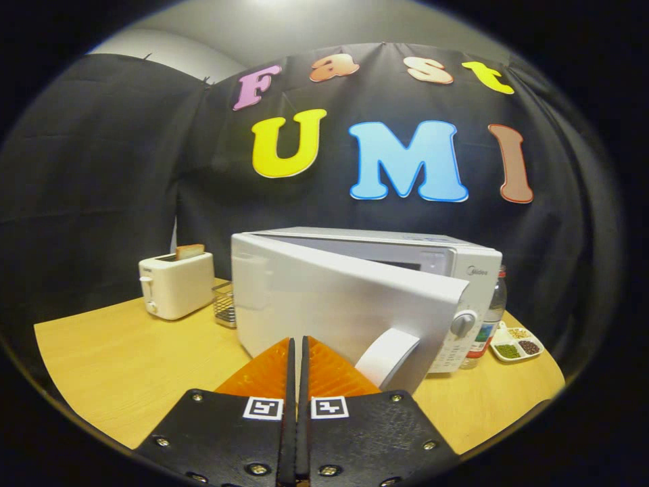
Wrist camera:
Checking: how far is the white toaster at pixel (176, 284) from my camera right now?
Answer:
approximately 0.428 m
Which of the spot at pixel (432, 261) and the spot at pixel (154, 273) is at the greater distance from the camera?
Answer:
the spot at pixel (154, 273)
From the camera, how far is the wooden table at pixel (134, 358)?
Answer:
approximately 0.241 m
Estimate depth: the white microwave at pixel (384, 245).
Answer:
approximately 0.290 m
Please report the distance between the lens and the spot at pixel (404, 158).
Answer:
approximately 0.577 m
